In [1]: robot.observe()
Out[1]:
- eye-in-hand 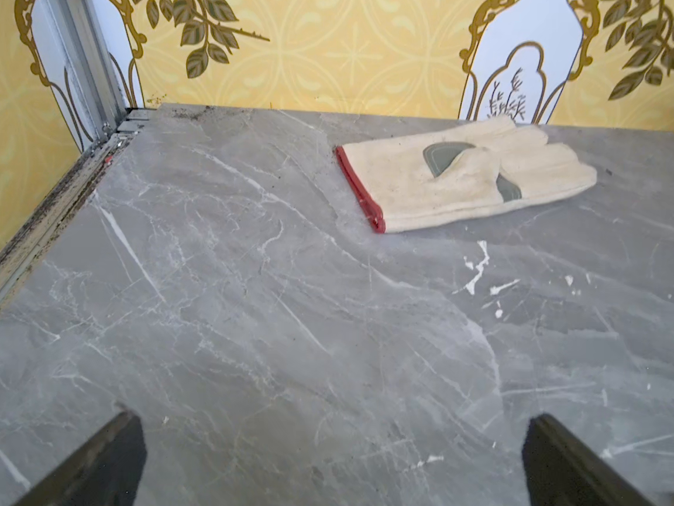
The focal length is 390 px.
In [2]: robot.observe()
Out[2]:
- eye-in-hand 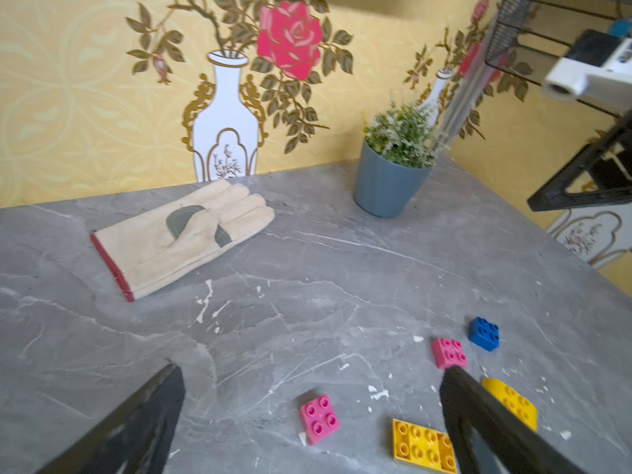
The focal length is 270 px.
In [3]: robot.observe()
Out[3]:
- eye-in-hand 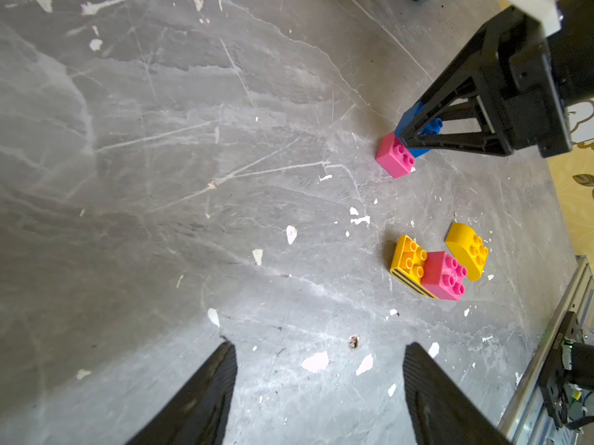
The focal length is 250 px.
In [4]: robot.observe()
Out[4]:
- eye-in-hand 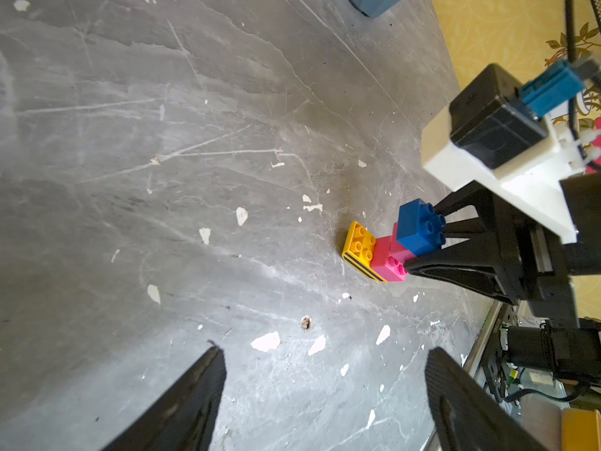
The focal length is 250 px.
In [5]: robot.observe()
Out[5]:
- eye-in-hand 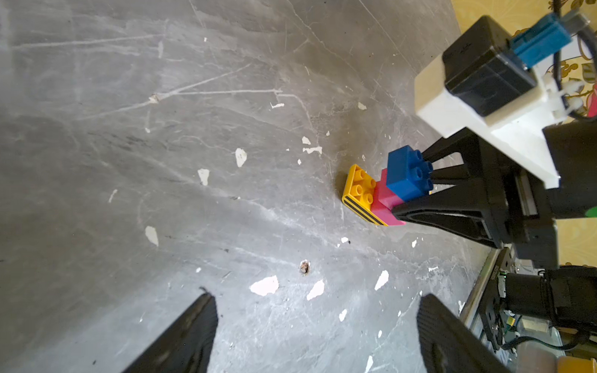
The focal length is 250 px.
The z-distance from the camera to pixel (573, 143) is 140 mm.
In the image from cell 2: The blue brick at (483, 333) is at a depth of 381 mm.
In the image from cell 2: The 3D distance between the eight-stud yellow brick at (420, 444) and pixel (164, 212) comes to 445 mm.
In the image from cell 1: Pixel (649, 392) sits 263 mm from the camera.
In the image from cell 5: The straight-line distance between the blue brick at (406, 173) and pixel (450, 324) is 125 mm.
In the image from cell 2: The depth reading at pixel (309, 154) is 625 mm.
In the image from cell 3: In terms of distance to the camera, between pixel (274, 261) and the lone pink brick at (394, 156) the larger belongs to the lone pink brick at (394, 156).
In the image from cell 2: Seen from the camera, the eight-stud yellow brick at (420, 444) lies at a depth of 280 mm.
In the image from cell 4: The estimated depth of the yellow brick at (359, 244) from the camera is 233 mm.
